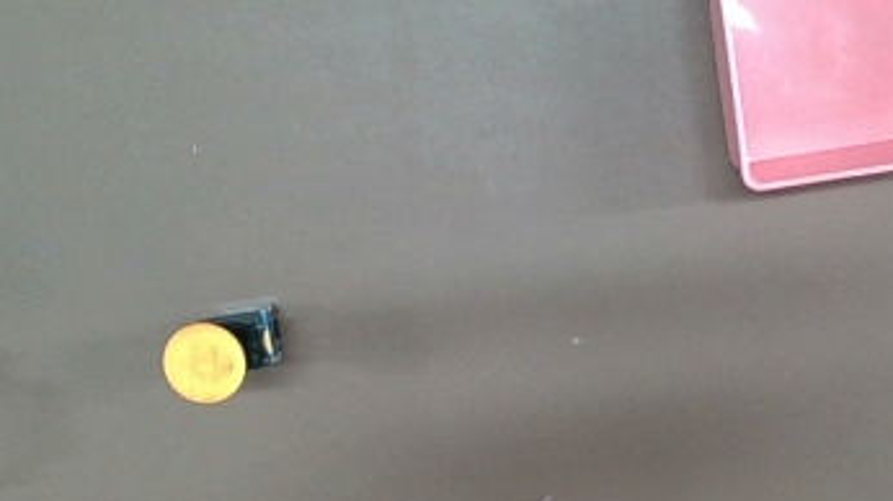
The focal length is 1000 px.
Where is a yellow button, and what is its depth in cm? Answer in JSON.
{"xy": [205, 362], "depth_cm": 47.9}
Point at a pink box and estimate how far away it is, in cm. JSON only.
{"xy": [876, 52], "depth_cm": 53.5}
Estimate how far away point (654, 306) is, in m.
0.557
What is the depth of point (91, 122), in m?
0.531
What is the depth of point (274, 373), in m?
0.560
